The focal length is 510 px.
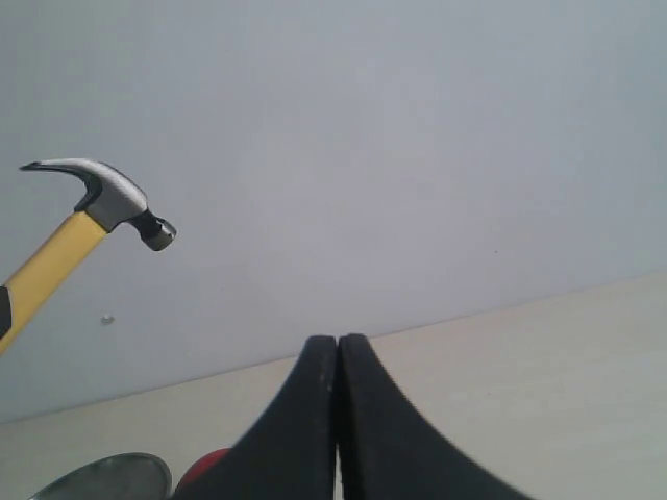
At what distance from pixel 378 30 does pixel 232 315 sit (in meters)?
0.367

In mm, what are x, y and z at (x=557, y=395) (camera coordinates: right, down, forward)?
(208, 154, 480)

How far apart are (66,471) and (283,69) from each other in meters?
0.487

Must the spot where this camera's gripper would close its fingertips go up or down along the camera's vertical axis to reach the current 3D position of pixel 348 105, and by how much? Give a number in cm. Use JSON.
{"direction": "up", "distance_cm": 16.2}

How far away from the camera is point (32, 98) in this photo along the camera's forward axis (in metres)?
0.530

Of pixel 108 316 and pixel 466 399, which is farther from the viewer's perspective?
pixel 108 316

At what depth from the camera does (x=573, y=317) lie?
0.589 m

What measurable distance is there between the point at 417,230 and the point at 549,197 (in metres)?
0.151

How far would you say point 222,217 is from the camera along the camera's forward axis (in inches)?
22.92

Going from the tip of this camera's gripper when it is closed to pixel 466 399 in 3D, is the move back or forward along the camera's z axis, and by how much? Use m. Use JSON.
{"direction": "forward", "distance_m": 0.388}

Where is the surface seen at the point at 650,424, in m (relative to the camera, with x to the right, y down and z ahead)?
(0.257, 0.158, 0.417)

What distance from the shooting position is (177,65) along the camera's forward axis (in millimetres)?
518

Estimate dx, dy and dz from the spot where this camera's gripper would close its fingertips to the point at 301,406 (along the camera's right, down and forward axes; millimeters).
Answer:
(-7, -4, -35)

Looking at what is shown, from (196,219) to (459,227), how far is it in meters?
0.300

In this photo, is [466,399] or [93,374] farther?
[93,374]

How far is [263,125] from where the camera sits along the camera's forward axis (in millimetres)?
542

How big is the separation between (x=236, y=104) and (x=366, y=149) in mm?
145

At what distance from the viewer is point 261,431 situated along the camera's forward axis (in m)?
0.078

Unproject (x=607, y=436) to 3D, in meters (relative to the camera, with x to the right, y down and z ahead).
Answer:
(0.222, 0.168, 0.419)

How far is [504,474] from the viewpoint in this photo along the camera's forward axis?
0.412m

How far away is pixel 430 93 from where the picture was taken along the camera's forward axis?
1.747 feet

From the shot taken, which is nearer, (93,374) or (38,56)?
(38,56)

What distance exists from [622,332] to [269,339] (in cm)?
39.7

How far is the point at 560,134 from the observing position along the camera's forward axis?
552 millimetres

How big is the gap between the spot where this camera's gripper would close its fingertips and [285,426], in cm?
4.2
